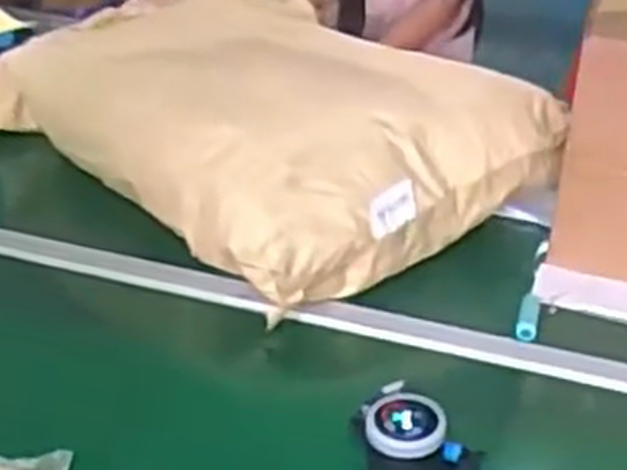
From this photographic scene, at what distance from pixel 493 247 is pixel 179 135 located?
351mm

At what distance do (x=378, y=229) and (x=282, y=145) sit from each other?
120 millimetres

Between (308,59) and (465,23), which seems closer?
(308,59)

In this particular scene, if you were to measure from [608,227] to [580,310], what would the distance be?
9.1 centimetres

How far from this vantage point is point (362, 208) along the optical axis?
3.431 ft

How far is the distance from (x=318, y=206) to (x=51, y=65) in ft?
1.462

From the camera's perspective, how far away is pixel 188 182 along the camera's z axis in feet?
3.566

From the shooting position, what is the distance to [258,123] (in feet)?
3.399

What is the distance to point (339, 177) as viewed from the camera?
1050 millimetres

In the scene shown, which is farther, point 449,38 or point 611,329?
point 449,38

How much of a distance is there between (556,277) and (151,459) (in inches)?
20.19

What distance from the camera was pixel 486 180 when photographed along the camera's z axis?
1151 millimetres

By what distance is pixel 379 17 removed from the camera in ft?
5.530

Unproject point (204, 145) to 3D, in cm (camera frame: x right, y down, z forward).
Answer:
(-10.8, -8.9, 110.3)

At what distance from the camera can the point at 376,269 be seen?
42.08 inches

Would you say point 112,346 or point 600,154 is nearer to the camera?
point 600,154

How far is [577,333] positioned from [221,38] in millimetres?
478

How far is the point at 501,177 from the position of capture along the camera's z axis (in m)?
1.160

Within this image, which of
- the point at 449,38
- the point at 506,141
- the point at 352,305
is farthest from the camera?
the point at 449,38

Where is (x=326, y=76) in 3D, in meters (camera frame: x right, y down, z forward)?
(0.013, -0.153, 1.080)

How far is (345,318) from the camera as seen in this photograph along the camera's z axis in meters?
1.026

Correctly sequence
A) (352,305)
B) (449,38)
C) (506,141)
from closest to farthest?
(352,305) < (506,141) < (449,38)

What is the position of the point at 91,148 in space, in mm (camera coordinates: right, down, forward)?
(-242, -94, 1215)
